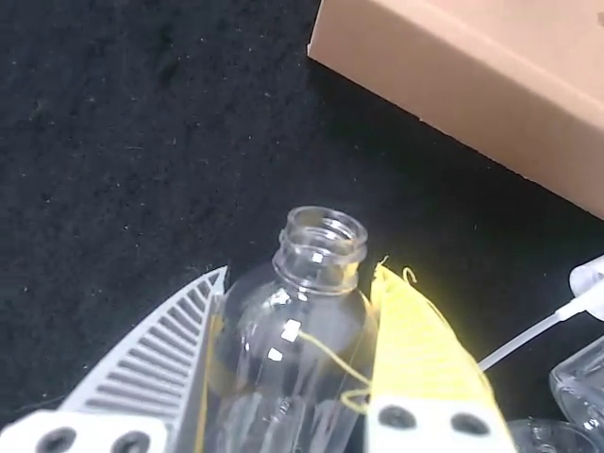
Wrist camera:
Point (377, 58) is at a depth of 5.6 inches.
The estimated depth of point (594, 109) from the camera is 4.6 inches.
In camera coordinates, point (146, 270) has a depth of 6.3 inches.
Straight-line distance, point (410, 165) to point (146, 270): 4.3 inches.
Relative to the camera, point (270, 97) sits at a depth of 6.6 inches.
